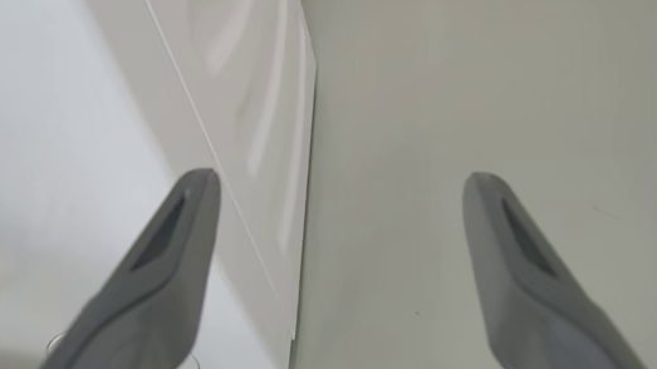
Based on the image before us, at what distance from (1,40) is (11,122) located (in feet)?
0.15

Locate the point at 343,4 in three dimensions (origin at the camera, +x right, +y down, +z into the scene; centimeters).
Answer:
(2.0, -25.1, 84.5)

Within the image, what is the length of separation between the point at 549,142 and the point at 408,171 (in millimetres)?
139

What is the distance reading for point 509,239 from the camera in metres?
0.09

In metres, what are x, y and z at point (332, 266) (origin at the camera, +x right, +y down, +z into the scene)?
(0.003, 0.071, 0.567)

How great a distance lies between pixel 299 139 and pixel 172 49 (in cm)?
30.5

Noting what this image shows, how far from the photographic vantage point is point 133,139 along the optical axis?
0.28m

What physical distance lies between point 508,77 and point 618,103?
0.386 feet

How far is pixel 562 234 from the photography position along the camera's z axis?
1.772ft

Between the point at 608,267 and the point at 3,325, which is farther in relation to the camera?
the point at 608,267

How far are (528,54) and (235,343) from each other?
47.0cm

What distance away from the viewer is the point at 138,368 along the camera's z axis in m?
0.07

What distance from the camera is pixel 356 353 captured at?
511 mm

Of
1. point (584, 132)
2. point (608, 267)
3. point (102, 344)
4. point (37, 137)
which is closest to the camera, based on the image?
point (102, 344)

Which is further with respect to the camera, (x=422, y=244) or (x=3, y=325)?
(x=422, y=244)

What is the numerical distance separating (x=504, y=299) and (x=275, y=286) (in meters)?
0.40

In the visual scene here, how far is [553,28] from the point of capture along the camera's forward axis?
721mm

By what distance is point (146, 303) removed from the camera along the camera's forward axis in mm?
76

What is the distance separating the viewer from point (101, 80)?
25.9 cm

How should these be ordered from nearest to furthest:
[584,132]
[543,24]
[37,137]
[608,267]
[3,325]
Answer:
[37,137]
[3,325]
[608,267]
[584,132]
[543,24]

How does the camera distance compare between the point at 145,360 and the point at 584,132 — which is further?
the point at 584,132

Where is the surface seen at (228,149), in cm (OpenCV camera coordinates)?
(-6.3, -2.2, 38.9)

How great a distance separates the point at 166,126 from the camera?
300mm
